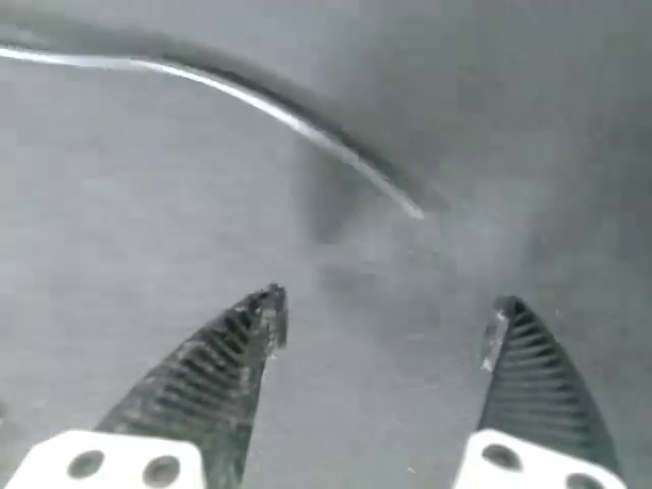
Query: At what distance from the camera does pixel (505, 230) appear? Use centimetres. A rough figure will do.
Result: 12
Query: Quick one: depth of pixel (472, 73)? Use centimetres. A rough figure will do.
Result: 10
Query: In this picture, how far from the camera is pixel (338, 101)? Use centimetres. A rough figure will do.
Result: 11
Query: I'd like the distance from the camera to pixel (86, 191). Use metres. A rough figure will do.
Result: 0.12
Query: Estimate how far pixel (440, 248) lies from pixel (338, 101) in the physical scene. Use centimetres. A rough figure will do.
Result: 5
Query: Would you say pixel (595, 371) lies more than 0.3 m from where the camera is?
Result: no
